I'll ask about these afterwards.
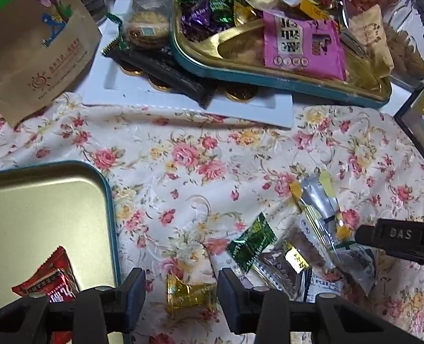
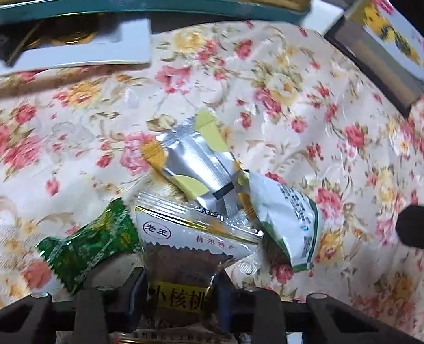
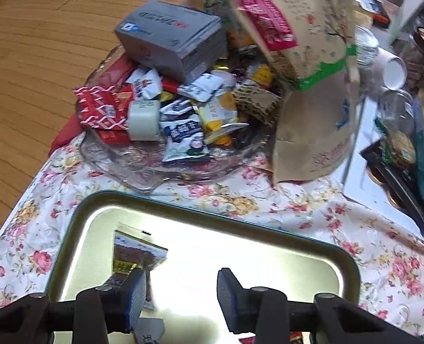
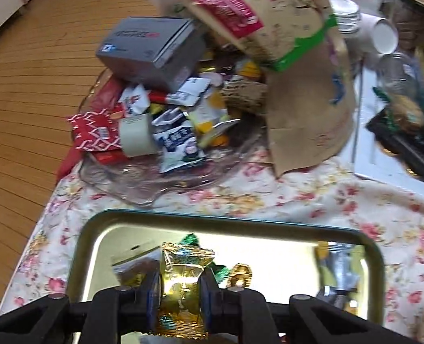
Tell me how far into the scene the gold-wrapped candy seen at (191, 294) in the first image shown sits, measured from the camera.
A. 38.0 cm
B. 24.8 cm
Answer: B.
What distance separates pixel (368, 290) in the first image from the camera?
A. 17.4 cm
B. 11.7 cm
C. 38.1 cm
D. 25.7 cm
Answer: D.
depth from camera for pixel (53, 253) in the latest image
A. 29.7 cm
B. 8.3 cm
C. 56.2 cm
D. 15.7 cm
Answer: A.
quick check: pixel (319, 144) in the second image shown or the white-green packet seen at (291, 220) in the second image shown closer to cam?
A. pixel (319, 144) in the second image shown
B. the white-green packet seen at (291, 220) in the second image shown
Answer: B.
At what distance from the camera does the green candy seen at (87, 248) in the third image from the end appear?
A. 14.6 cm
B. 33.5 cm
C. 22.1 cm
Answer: A.
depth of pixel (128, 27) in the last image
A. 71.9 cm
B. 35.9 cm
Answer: B.
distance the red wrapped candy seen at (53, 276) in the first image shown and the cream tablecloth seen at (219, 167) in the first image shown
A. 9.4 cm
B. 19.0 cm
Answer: B.
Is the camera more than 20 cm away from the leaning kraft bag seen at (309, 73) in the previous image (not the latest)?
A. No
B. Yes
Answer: B.
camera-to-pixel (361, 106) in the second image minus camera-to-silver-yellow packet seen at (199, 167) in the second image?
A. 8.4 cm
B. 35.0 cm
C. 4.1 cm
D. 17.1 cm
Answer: A.
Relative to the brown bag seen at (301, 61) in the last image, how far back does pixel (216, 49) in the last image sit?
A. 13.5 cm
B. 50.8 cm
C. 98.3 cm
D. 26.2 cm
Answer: A.
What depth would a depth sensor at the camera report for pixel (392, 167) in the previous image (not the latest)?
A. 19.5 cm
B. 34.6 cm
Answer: B.
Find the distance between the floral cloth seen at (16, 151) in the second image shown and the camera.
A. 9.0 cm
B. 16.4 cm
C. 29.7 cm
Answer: B.
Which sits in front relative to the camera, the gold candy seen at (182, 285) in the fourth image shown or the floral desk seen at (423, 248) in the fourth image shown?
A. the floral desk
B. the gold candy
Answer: B.
